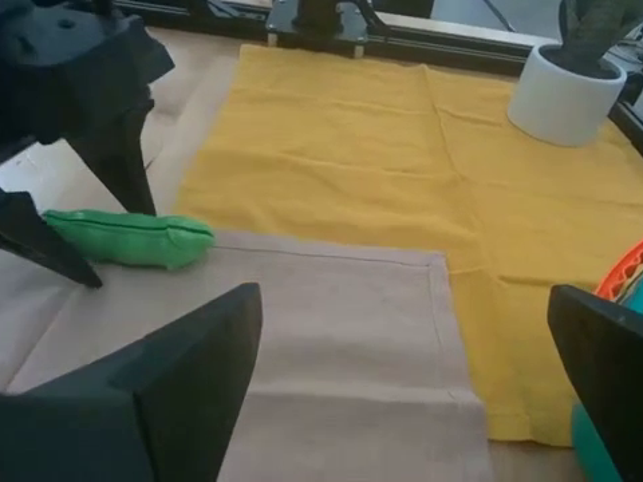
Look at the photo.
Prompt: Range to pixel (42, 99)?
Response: approx. 18.7cm

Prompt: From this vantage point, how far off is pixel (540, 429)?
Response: approx. 21.6cm

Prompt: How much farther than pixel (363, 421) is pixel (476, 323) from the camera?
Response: approx. 4.8cm

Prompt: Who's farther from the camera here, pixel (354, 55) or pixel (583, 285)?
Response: pixel (354, 55)

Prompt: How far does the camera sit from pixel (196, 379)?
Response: approx. 8.1cm

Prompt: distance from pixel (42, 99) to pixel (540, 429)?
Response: approx. 27.7cm

